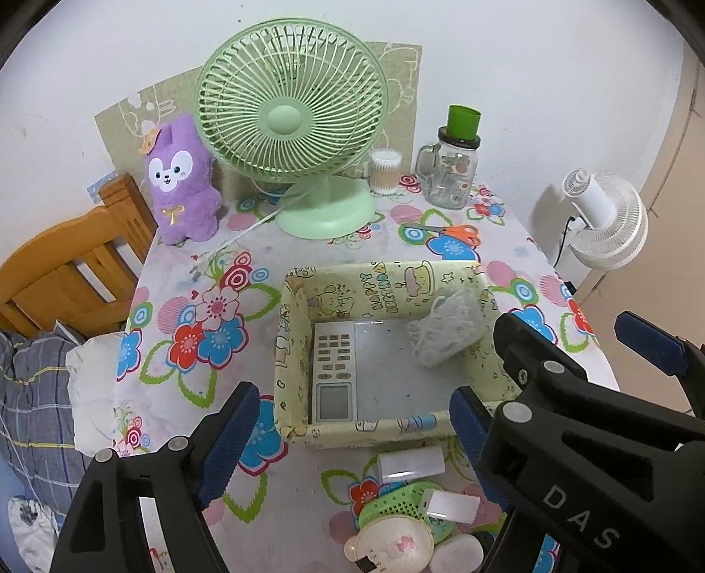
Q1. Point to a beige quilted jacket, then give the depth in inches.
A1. I can't spot any beige quilted jacket.

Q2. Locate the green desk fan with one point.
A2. (293, 123)

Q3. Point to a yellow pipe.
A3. I don't see a yellow pipe.

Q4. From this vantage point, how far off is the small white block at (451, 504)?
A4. 7.0 inches.

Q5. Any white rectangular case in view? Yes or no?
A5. Yes.

